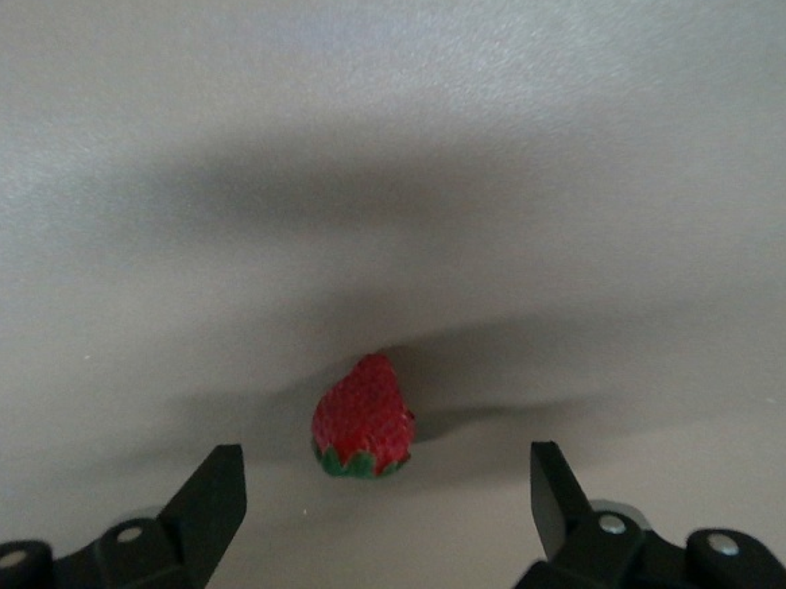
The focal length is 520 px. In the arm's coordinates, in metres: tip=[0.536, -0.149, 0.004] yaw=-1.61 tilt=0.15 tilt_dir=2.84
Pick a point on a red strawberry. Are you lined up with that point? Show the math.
Red strawberry: pixel (363, 430)
Spot straight below the gripper: (388, 457)
Error right in the image ≈ -0.007 m
Error up in the image ≈ 0.011 m
Image right, in the arm's axes = (cos(yaw), sin(yaw)) = (cos(-1.61), sin(-1.61)) = (-0.039, -0.999)
Image up, in the arm's axes = (-sin(yaw), cos(yaw)) = (0.999, -0.039)
Move = error right * image right + error up * image up = -0.007 * (-0.039, -0.999) + 0.011 * (0.999, -0.039) = (0.011, 0.007) m
Goal = tip + move = (0.536, -0.149) + (0.011, 0.007) = (0.547, -0.142) m
Length of the move = sqrt(0.011^2 + 0.007^2) = 0.013 m
Lined up (within 0.02 m)? 0.013 < 0.02, so yes
